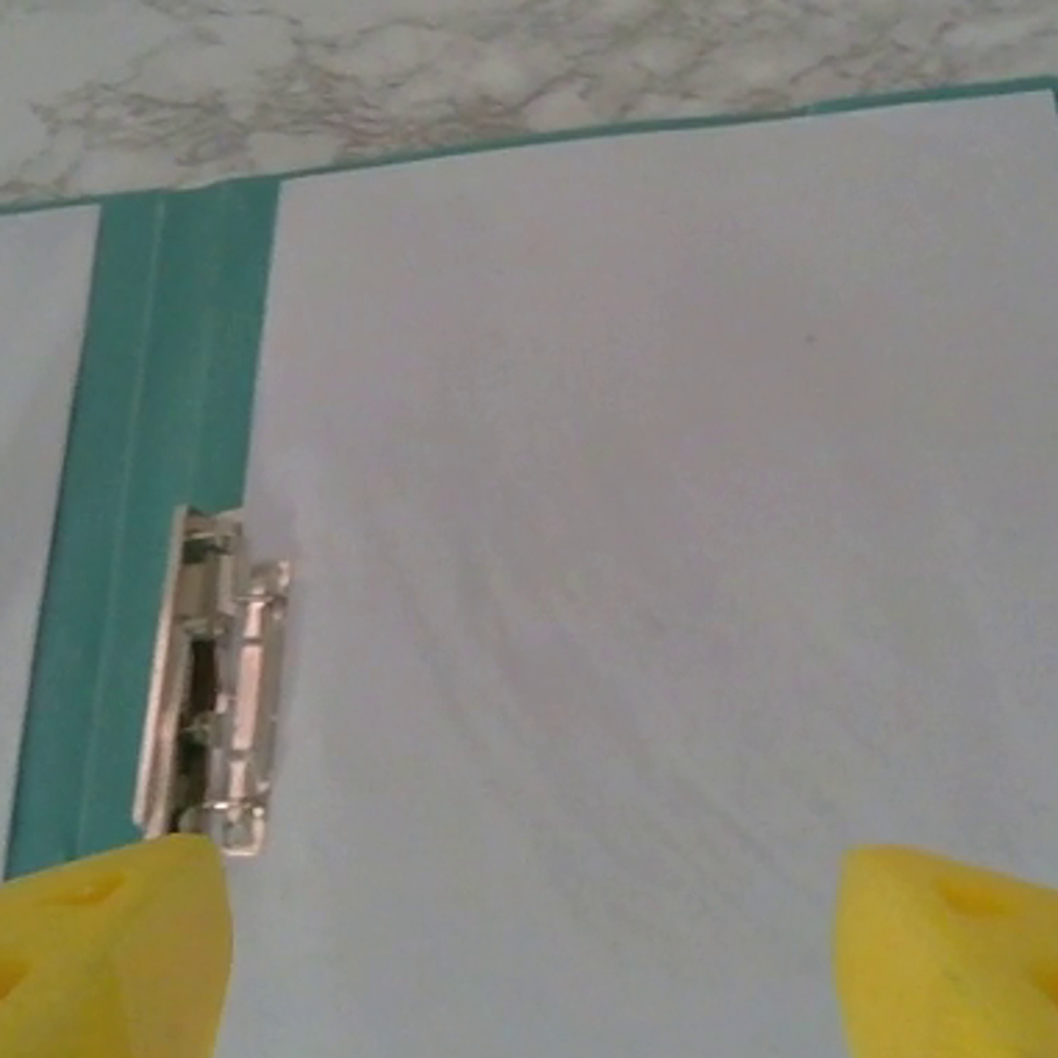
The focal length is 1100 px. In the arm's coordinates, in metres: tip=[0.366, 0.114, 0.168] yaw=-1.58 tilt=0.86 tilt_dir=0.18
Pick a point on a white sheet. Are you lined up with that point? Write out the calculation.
White sheet: pixel (695, 492)
Going straight down, the gripper lands at: (684, 930)
Gap right in the picture ≈ 0.007 m
Gap up in the picture ≈ 0.097 m
Picture right, in the arm's axes = (cos(yaw), sin(yaw)) = (cos(-1.58), sin(-1.58)) = (-0.009, -1.000)
Picture up, in the arm's axes = (-sin(yaw), cos(yaw)) = (1.000, -0.009)
Move = gap right × picture right + gap up × picture up = 0.007 × (-0.009, -1.000) + 0.097 × (1.000, -0.009) = (0.097, -0.008) m
New position = tip + move = (0.366, 0.114) + (0.097, -0.008) = (0.463, 0.106) m
Length of the move = √(0.097² + (-0.008)²) = 0.097 m
Lined up (within 0.02 m)? 0.097 ≥ 0.02, so no
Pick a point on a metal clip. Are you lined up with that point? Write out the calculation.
Metal clip: pixel (220, 634)
Going straight down, the gripper lands at: (684, 930)
Gap right in the picture ≈ -0.111 m
Gap up in the picture ≈ 0.067 m
Picture right, in the arm's axes = (cos(yaw), sin(yaw)) = (cos(-1.58), sin(-1.58)) = (-0.009, -1.000)
Picture up, in the arm's axes = (-sin(yaw), cos(yaw)) = (1.000, -0.009)
Move = gap right × picture right + gap up × picture up = -0.111 × (-0.009, -1.000) + 0.067 × (1.000, -0.009) = (0.068, 0.110) m
New position = tip + move = (0.366, 0.114) + (0.068, 0.110) = (0.434, 0.224) m
Length of the move = √(0.068² + 0.110²) = 0.129 m
Lined up (within 0.02 m)? 0.129 ≥ 0.02, so no
